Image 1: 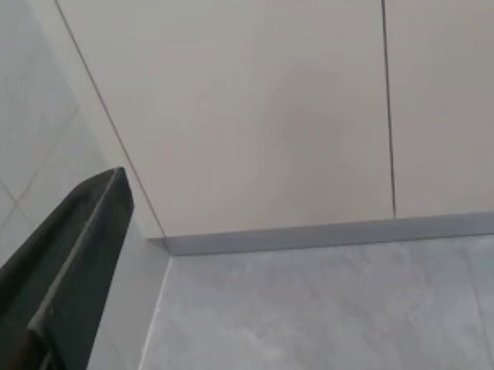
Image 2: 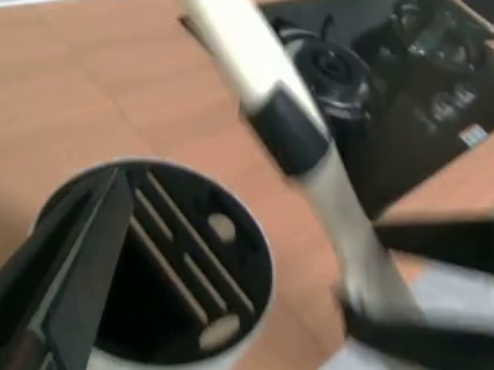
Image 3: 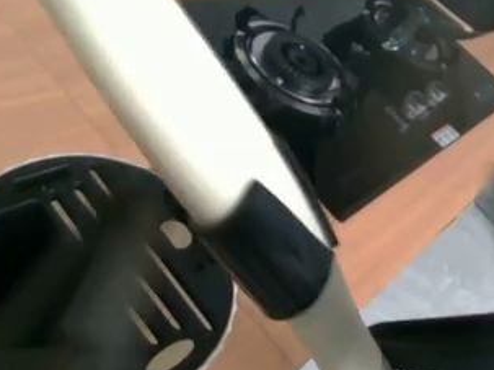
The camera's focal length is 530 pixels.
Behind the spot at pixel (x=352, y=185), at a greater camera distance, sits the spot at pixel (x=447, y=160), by 12.6 cm.
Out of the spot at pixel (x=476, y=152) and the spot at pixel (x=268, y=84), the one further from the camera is the spot at pixel (x=476, y=152).
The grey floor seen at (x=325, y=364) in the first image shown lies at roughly 84.4 cm from the camera.
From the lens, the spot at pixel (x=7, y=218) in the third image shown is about 27.0 cm away.
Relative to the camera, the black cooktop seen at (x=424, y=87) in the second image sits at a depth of 89.7 cm.
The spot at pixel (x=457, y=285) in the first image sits 90.1 cm from the camera.
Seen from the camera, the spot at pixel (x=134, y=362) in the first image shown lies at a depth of 89.4 cm.
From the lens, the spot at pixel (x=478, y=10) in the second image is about 103.7 cm away.
